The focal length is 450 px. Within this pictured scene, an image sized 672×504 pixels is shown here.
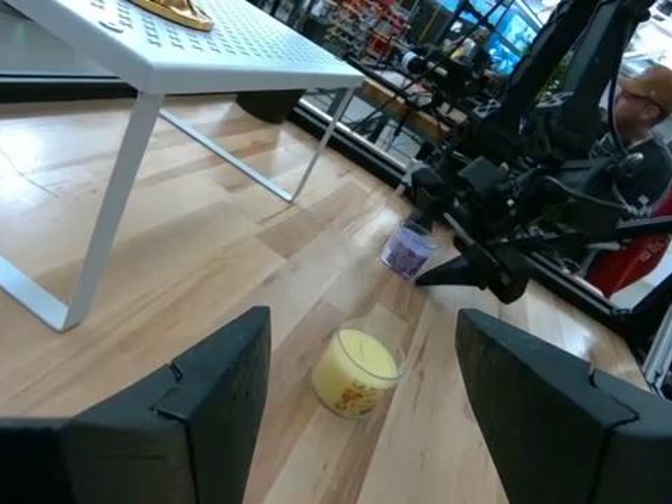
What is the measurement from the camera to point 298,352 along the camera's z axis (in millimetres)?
329

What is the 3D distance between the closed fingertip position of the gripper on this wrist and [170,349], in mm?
203

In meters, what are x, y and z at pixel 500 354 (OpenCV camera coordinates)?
(0.030, 0.019, 0.083)

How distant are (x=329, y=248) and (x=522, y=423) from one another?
407 mm

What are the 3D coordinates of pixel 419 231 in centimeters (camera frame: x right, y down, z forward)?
(9.5, -2.3, 52.4)

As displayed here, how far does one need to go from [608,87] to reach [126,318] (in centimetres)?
56.7

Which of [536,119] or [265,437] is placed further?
[536,119]

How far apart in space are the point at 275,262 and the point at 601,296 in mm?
712

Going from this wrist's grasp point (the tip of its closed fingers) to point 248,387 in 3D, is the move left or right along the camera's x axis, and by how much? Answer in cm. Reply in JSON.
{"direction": "left", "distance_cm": 2.4}

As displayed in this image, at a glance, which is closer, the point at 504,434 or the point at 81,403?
the point at 504,434

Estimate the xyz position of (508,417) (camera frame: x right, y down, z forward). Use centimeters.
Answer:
(3.1, 3.0, 8.1)

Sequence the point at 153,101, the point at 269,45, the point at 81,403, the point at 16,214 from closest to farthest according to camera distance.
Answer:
the point at 153,101
the point at 81,403
the point at 16,214
the point at 269,45

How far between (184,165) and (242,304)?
20.3 centimetres

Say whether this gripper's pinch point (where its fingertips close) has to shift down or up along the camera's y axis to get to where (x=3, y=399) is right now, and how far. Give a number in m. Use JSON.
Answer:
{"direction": "down", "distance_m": 0.049}

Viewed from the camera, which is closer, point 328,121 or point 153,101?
point 153,101

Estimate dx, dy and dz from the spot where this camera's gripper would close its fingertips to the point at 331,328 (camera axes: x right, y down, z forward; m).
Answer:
(-0.011, 0.042, 0.261)

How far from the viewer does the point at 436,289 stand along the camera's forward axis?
1.738ft

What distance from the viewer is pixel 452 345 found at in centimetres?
44.5

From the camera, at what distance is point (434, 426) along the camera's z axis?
1.104 feet

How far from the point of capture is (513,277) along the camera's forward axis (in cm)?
46.7

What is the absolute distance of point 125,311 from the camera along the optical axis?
28.1cm

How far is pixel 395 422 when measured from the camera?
320 millimetres

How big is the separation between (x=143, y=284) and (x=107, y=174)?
0.468ft

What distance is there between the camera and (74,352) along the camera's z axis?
24.2cm

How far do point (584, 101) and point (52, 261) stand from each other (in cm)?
55.5

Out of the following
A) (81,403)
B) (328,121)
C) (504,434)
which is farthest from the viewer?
(328,121)

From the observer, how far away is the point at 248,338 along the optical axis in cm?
8.7
